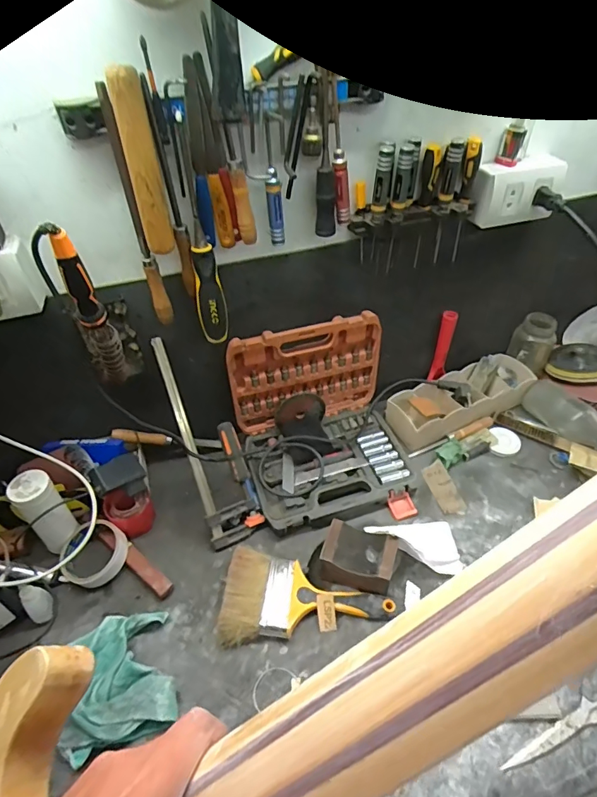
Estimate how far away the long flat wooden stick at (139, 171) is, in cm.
46.4
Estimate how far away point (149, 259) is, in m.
0.504
